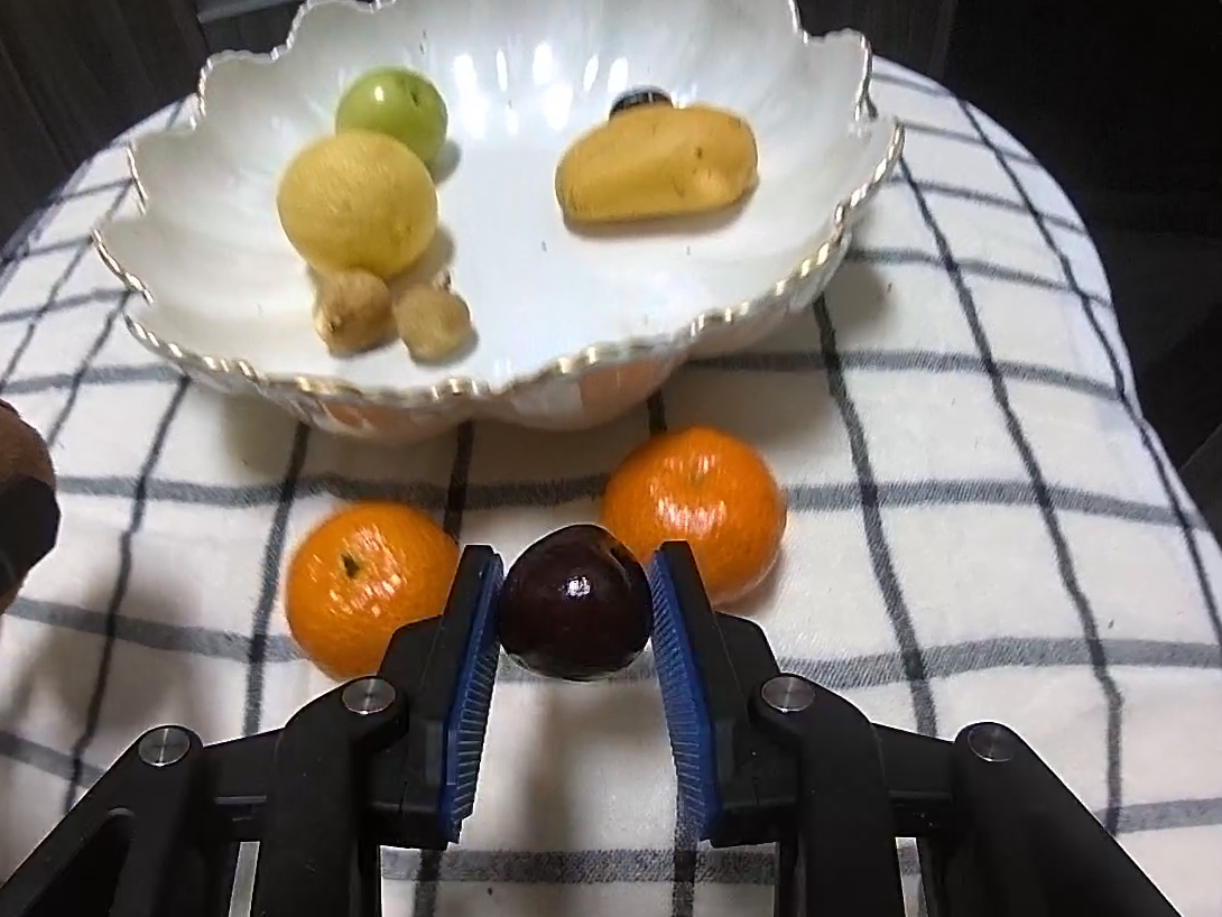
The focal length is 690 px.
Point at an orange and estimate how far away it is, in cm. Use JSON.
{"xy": [379, 564], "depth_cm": 15.0}
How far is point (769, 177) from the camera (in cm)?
24.9
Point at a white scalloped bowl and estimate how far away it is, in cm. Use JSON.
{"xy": [584, 322], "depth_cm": 23.0}
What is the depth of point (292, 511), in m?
0.20
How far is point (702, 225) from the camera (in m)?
0.25
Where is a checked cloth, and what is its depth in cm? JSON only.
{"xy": [996, 544], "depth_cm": 17.3}
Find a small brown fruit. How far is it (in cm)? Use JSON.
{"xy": [353, 312], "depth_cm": 21.5}
